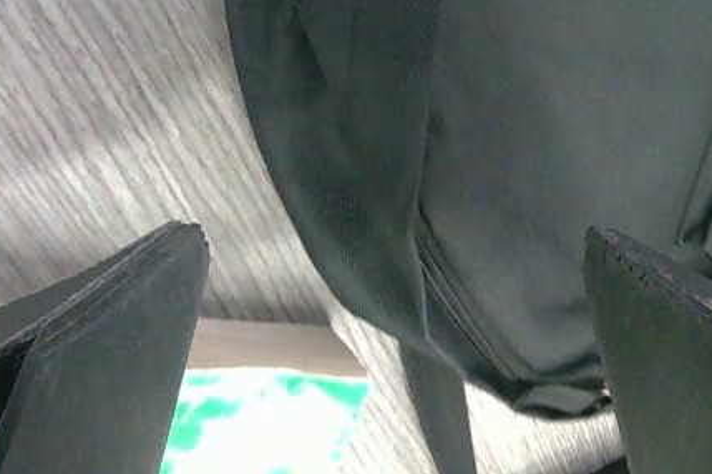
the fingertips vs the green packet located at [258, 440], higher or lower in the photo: higher
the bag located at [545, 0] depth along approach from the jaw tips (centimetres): 8
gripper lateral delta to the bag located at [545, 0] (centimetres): right: 5
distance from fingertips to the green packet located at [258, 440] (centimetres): 8
